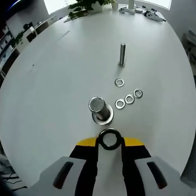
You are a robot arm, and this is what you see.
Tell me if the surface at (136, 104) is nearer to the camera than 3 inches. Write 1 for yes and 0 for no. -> 0
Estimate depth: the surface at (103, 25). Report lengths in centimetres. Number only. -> 29.9
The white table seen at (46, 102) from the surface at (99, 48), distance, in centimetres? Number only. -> 20.6
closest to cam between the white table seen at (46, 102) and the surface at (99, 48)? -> white table seen at (46, 102)
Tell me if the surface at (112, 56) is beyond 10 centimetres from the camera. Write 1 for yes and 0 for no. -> 1
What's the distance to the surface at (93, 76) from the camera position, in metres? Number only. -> 0.187
